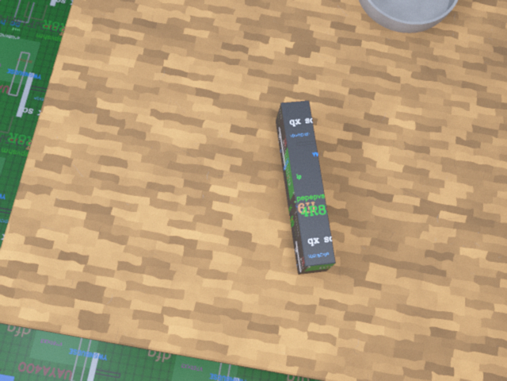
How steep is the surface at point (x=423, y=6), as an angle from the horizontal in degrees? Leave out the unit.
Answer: 0
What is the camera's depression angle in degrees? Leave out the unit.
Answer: 73
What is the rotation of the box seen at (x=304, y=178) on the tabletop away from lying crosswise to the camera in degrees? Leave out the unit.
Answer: 83
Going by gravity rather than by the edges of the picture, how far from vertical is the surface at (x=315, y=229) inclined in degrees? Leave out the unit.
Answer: 90
